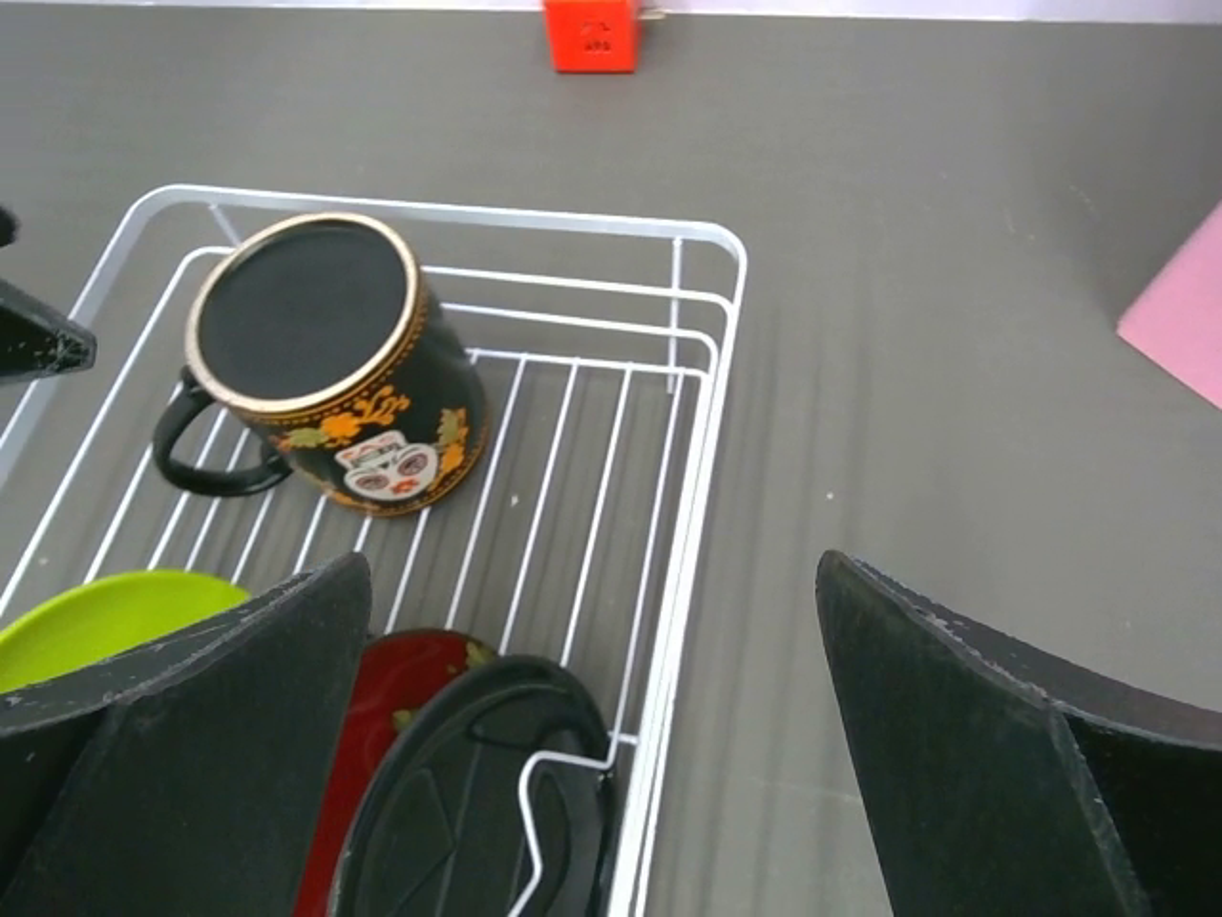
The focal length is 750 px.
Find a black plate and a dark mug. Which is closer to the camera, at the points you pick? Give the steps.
Black plate: pixel (434, 845), depth: about 25.6 cm
Dark mug: pixel (319, 335), depth: about 30.7 cm
Compare the depths: 25.6 < 30.7
Closer to the camera: black plate
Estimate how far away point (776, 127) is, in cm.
50.0
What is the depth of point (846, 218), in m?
0.46
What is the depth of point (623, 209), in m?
0.48
